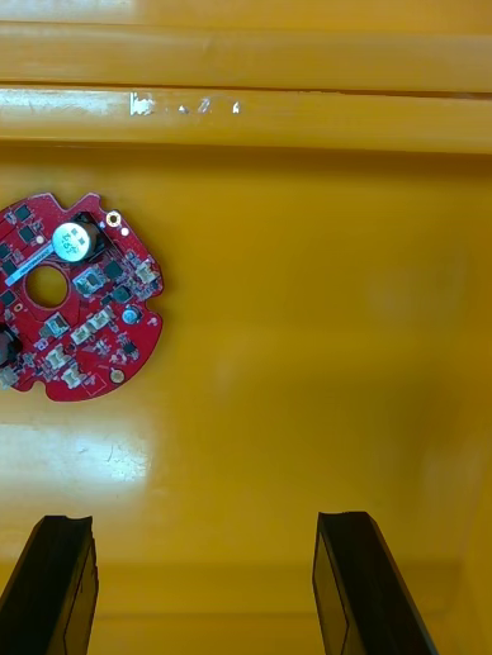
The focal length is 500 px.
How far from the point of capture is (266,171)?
207 millimetres

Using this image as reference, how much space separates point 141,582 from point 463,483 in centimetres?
18.7

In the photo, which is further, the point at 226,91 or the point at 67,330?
the point at 67,330

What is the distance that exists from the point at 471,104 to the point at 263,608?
0.286m

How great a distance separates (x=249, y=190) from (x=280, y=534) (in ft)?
0.616

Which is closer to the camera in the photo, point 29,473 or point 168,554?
point 29,473

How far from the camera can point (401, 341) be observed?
0.795 feet

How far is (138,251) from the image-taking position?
0.204 metres

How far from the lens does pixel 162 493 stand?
26.6cm

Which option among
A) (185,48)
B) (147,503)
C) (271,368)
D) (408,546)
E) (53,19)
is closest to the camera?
(185,48)

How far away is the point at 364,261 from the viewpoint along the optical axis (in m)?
0.225

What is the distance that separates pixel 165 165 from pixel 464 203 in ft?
0.426

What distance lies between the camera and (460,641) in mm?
301

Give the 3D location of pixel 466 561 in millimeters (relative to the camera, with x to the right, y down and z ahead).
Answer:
(125, 133, 299)

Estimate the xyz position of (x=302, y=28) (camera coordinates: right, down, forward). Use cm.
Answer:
(2.2, -11.6, 18.8)

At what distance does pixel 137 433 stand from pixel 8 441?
6.6cm

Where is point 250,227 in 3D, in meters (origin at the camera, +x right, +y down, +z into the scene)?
(0.002, -0.044, 0.215)

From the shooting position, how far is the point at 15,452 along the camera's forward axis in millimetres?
250

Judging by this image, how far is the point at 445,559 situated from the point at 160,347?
0.682 ft

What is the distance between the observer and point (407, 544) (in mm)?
293

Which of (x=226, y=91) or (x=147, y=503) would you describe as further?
(x=147, y=503)

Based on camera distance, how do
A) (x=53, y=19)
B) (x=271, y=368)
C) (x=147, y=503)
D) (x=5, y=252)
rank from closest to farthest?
(x=53, y=19) < (x=5, y=252) < (x=271, y=368) < (x=147, y=503)

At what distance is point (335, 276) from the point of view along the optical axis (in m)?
0.227
